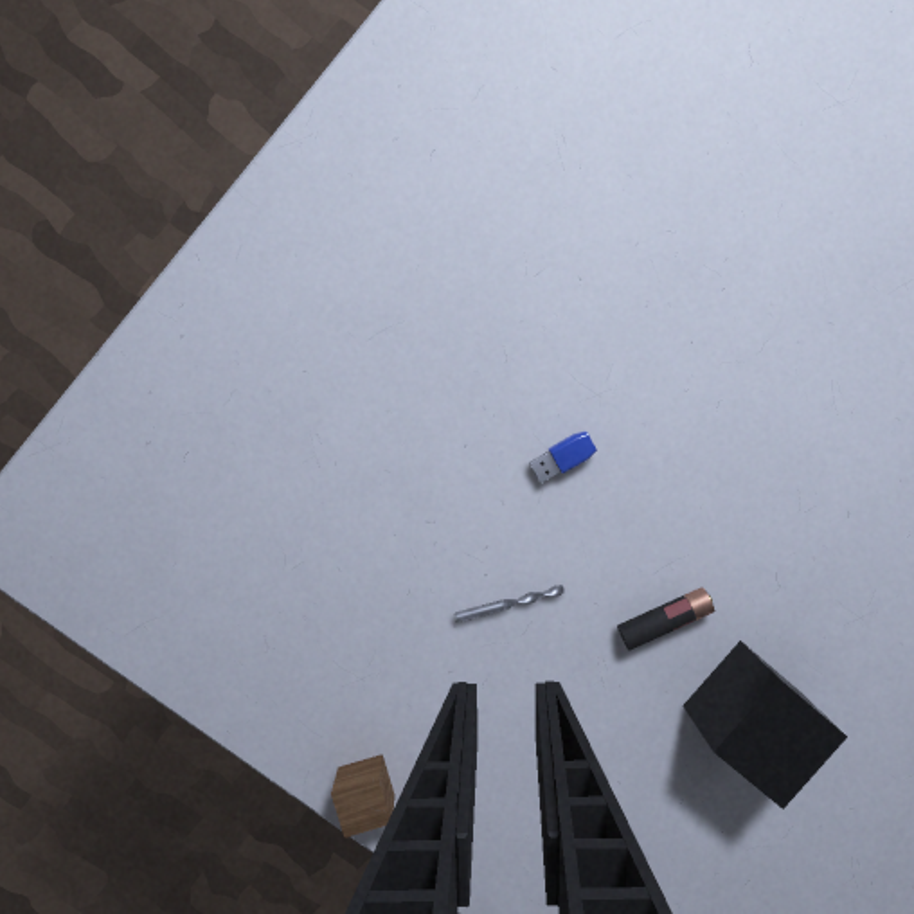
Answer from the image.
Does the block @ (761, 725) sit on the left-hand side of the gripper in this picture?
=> no
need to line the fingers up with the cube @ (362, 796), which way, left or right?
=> Left!
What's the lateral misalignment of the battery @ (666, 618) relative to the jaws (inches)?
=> Close to 3.3 in to the right.
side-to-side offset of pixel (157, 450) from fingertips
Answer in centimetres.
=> Looks like 17.2 cm to the left.
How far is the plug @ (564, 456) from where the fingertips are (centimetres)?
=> Estimated at 23.7 cm.
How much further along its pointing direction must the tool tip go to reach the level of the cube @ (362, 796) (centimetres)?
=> 19.0 cm more.
